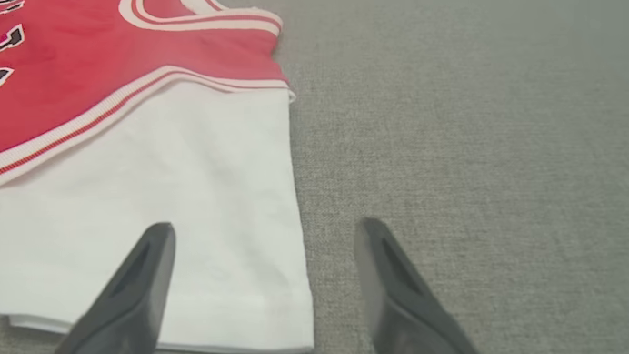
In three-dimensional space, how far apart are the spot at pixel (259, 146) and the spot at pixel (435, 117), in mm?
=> The estimated distance from the spot at pixel (435, 117) to the spot at pixel (259, 146) is 87 millimetres.
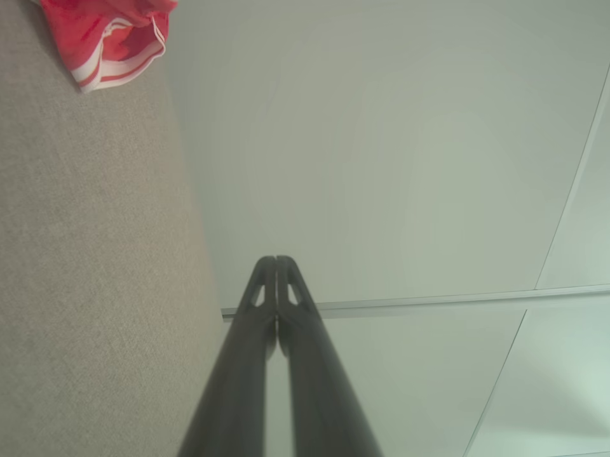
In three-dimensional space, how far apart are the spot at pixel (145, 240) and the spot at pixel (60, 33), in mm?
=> The estimated distance from the spot at pixel (60, 33) to the spot at pixel (145, 240) is 163 millimetres.
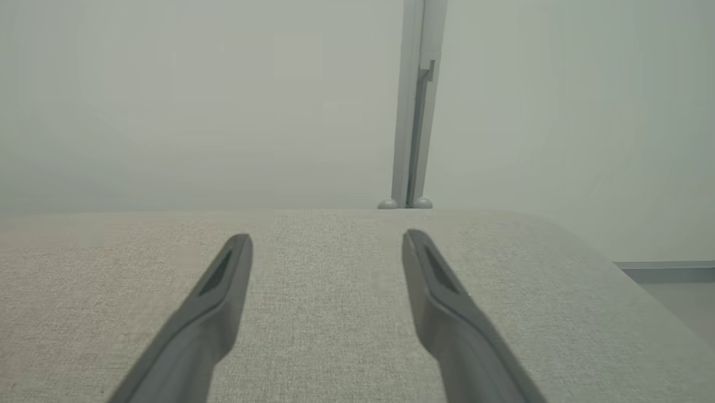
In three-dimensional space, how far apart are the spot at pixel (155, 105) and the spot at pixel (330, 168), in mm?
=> The estimated distance from the spot at pixel (330, 168) to the spot at pixel (155, 105) is 350 millimetres.
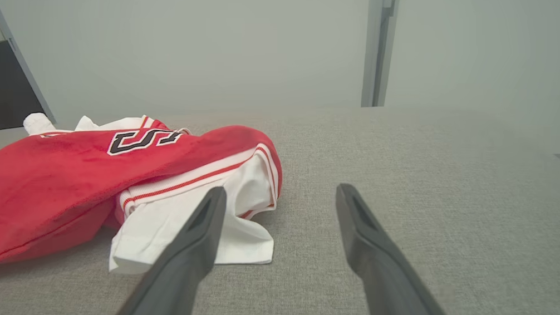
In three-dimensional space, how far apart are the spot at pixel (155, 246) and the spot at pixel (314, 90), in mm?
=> The estimated distance from the spot at pixel (314, 90) to the spot at pixel (155, 246) is 681 millimetres.
